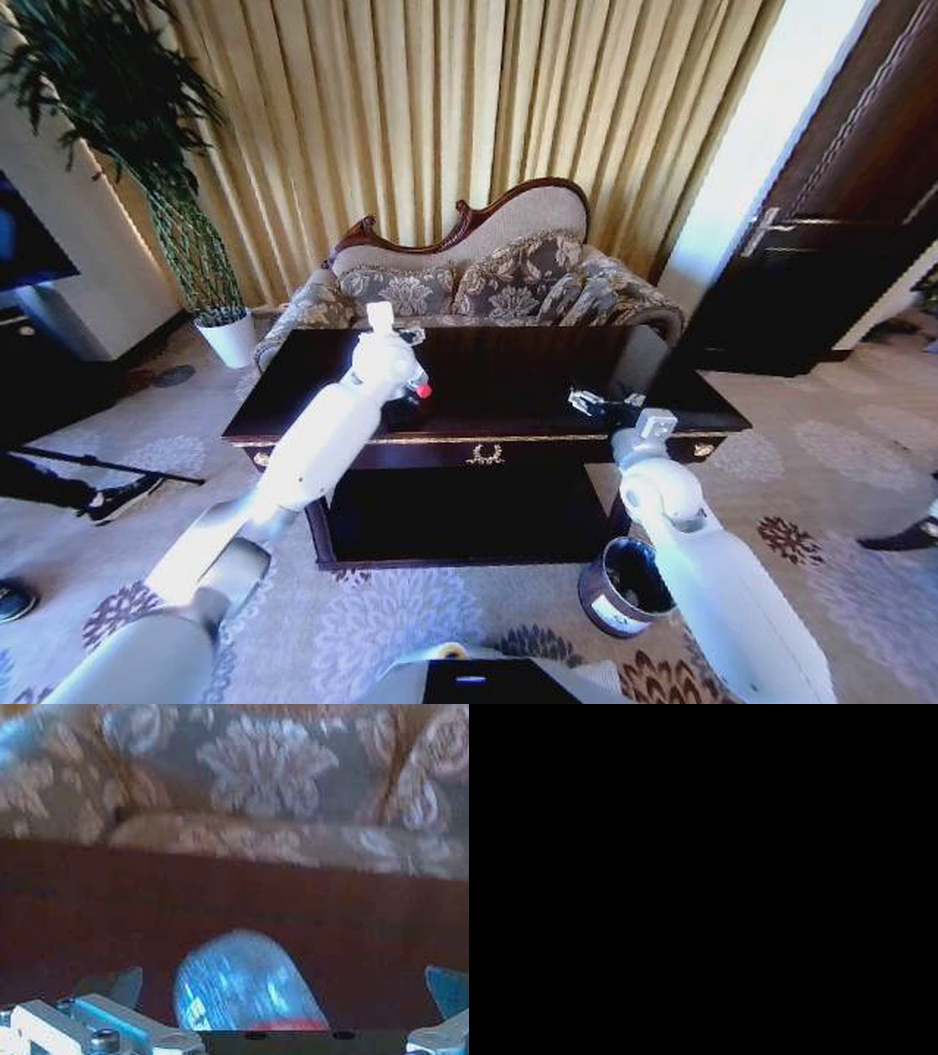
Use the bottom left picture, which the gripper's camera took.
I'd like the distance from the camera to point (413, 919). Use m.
I'd estimate 0.413 m.

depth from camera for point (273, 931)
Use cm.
Roughly 39.9 cm.

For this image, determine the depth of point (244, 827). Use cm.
Its depth is about 136.2 cm.

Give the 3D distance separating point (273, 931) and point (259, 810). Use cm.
About 99.8 cm, straight-line.

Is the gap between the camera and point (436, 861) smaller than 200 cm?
yep

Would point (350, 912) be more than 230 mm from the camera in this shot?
yep

